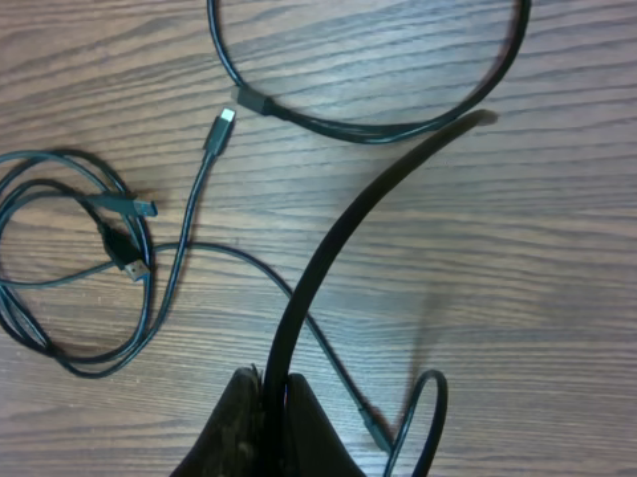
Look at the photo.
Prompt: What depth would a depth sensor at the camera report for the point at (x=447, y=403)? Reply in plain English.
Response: Around 11.5 inches.

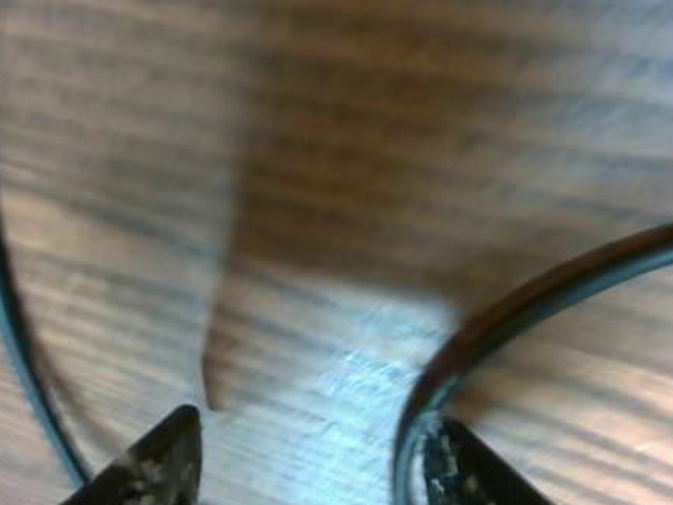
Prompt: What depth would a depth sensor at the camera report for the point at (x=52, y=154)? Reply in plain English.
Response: Around 3.1 inches.

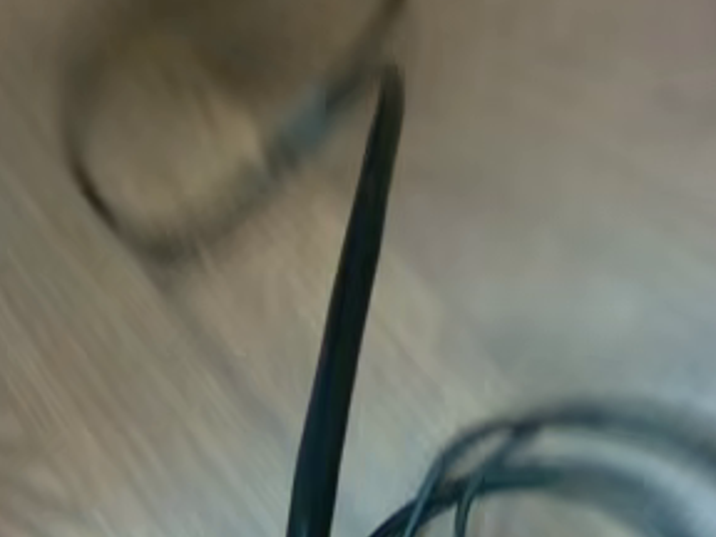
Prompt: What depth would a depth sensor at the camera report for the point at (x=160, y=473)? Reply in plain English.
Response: Around 12.9 inches.

